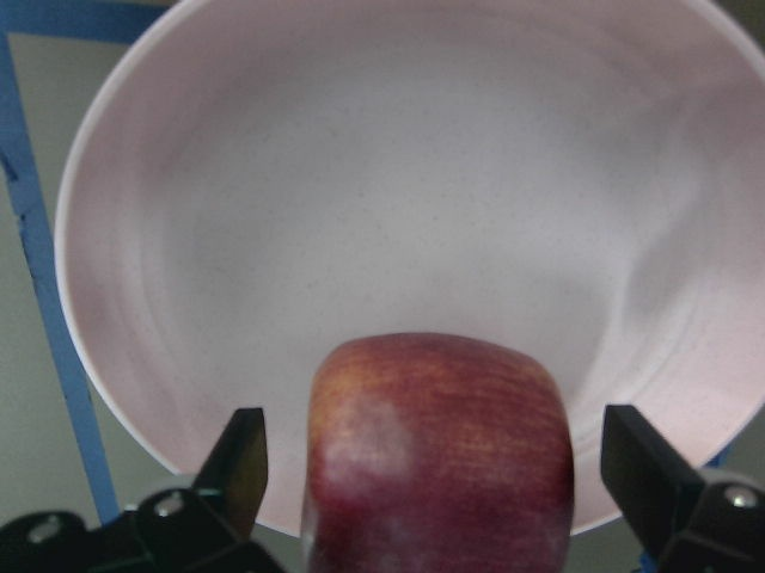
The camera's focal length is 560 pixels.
As viewed by the camera, the plate at (x=301, y=176) sits, relative to the gripper fingers, on the left.
Along the image's vertical axis, the plate at (x=301, y=176) is displaced from the apple in this direction: up.
In this photo, the way the apple must go, left or right, to reach the plate at (x=301, y=176) is left.
